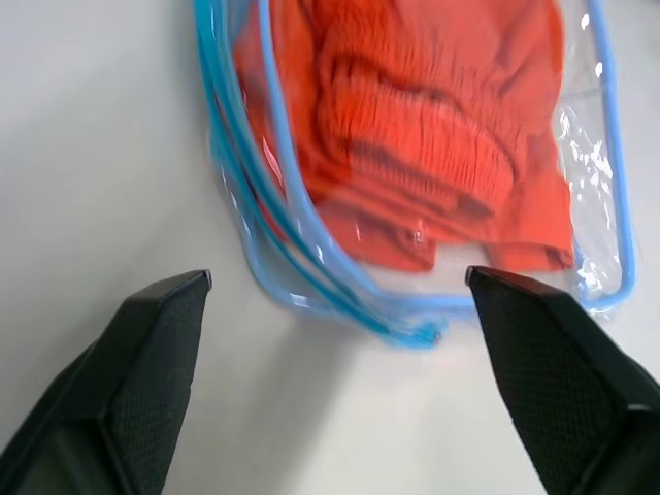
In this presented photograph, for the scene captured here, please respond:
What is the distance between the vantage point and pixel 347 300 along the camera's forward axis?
0.138m

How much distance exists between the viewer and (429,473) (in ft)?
0.425

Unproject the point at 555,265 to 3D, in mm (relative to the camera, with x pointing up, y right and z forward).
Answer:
(-8, 102, 180)

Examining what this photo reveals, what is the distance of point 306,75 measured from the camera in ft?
0.396

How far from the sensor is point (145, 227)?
124mm

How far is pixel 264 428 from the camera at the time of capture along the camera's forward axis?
118mm

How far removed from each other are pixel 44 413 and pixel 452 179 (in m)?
0.120

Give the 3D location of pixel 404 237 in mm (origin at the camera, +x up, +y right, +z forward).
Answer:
(3, 27, 138)

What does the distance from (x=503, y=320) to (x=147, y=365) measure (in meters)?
0.068

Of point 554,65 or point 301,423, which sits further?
point 554,65

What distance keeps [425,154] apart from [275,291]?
0.212 feet

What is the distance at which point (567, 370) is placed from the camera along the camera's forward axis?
2.52 inches

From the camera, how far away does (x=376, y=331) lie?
0.142m

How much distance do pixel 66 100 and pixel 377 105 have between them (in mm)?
97

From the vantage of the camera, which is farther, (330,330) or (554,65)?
(554,65)

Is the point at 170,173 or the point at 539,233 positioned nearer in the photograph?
the point at 170,173

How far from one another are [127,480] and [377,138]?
101 millimetres

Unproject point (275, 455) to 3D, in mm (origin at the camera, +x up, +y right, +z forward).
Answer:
(-60, -14, 117)

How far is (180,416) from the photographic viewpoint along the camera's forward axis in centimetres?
8.2

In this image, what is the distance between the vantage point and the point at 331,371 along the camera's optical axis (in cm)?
13.3

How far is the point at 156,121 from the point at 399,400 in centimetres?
12.4
